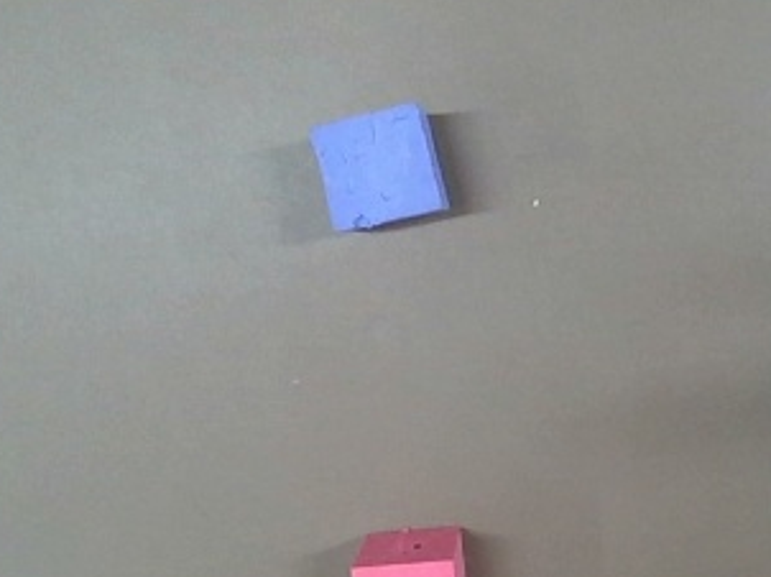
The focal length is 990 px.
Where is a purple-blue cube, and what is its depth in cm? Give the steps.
Location: (376, 157)
Edges: (324, 181), (436, 154)
Size in pixels = sqrt((436 - 324)^2 + (181 - 154)^2) = 115 px
True size ≈ 6.3 cm
Distance from the camera = focal length * true size / size in pixels = 990 * 6.3 / 115 = 54.2 cm
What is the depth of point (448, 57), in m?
0.59
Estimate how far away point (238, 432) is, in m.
0.62
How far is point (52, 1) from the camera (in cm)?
58.7
